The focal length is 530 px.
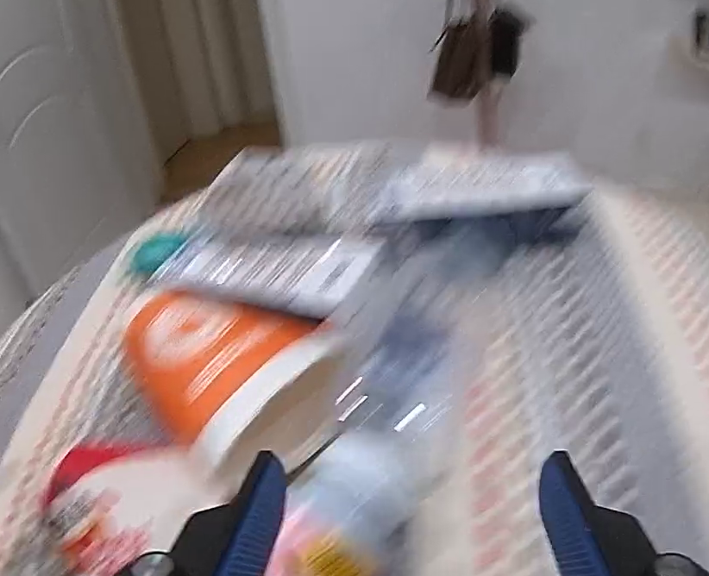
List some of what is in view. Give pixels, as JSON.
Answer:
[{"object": "clear plastic bottle", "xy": [367, 492]}]

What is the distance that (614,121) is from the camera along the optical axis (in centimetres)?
164.7

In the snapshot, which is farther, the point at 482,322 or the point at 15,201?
the point at 15,201

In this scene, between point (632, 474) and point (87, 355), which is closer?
point (632, 474)

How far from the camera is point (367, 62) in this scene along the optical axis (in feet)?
5.532

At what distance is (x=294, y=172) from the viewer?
0.291 m

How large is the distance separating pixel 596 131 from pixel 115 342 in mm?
1797

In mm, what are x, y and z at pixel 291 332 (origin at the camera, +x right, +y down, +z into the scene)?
(-28, 19, 229)

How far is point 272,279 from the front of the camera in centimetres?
27.5

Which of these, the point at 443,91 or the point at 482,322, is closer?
the point at 482,322

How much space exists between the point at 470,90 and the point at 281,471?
1.450 metres

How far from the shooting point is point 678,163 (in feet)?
5.482

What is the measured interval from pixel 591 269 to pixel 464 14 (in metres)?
1.383

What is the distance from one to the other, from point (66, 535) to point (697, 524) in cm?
25.2

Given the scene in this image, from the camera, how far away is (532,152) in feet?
5.833

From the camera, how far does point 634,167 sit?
1726 millimetres

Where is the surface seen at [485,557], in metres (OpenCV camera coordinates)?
(0.048, 0.103, 0.180)

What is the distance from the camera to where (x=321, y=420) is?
0.224 meters
